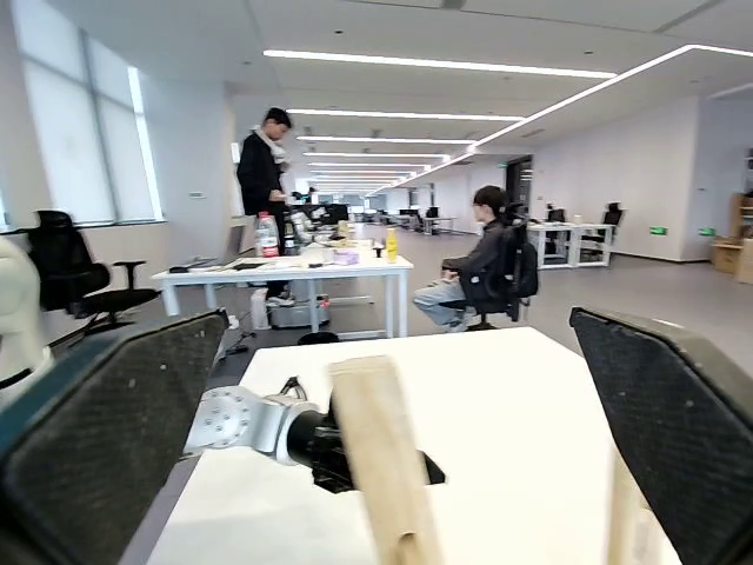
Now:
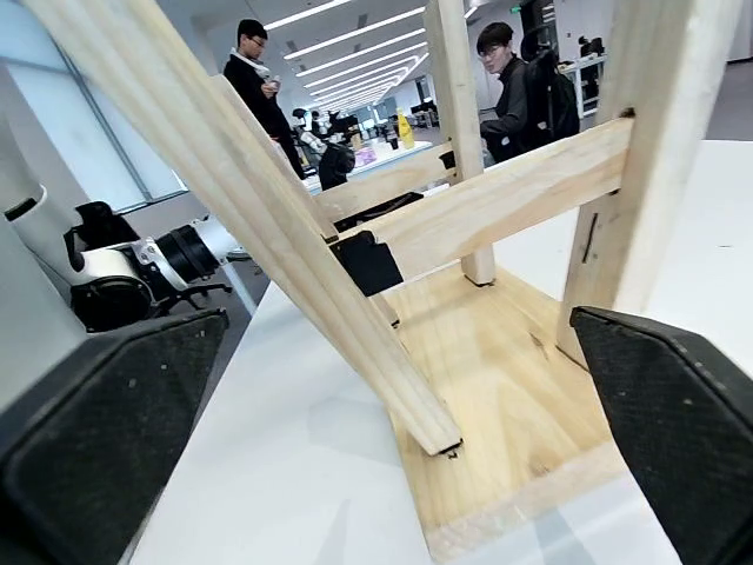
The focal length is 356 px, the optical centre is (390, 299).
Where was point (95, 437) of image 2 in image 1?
on the gripper
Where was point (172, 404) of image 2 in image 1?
on the gripper
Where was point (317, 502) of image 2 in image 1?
out of view
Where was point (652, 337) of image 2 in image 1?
on the gripper
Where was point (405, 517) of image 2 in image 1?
out of view
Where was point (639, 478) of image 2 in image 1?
on the gripper
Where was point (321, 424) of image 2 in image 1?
out of view
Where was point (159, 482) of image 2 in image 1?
on the gripper
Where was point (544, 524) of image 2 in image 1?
out of view
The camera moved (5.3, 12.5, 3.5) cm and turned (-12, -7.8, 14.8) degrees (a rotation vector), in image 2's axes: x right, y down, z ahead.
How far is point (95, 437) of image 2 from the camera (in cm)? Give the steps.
Same point in image 1: it moves with the camera, so can't triangulate
Estimated depth ≈ 5.6 cm
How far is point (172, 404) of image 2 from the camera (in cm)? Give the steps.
Same point in image 1: it moves with the camera, so can't triangulate
Estimated depth ≈ 7.4 cm
